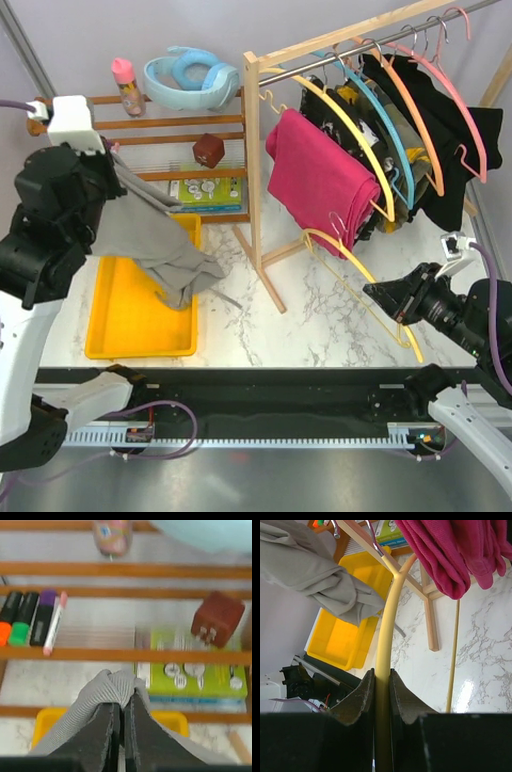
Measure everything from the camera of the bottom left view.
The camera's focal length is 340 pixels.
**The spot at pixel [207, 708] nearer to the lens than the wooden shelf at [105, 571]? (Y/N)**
N.

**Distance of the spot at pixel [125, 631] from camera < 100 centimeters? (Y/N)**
Y.

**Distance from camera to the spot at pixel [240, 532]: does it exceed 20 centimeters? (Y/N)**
Y.

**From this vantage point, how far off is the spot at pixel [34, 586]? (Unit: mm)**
592

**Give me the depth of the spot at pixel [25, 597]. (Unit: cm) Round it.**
57

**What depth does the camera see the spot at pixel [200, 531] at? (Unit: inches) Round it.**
13

